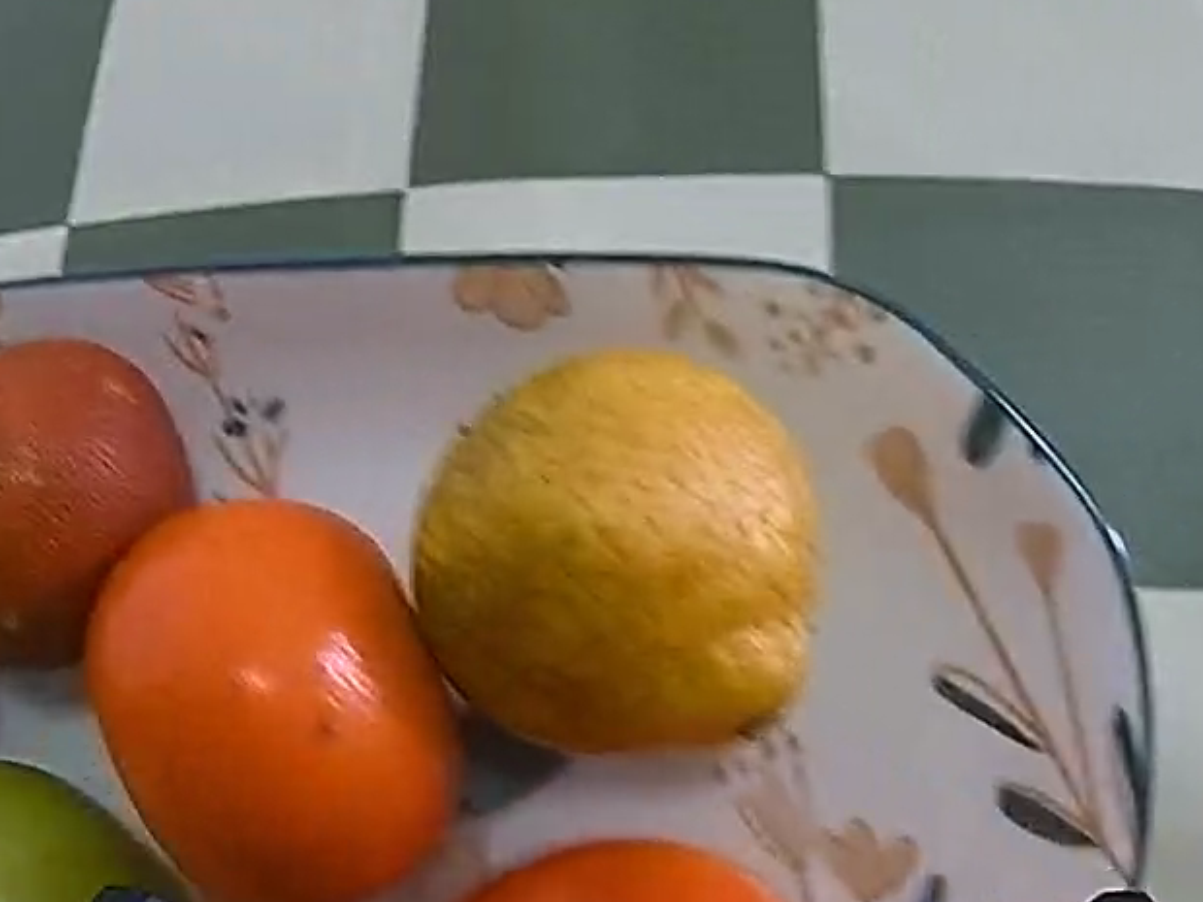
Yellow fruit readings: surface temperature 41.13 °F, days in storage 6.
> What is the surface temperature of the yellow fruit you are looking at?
The yellow fruit's surface temperature is 41.13 °F.
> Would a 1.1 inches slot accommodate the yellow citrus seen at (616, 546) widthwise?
No
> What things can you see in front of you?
Several fruits, a floral plate, a checkered surface
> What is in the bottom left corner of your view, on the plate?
A green fruit, partly visible
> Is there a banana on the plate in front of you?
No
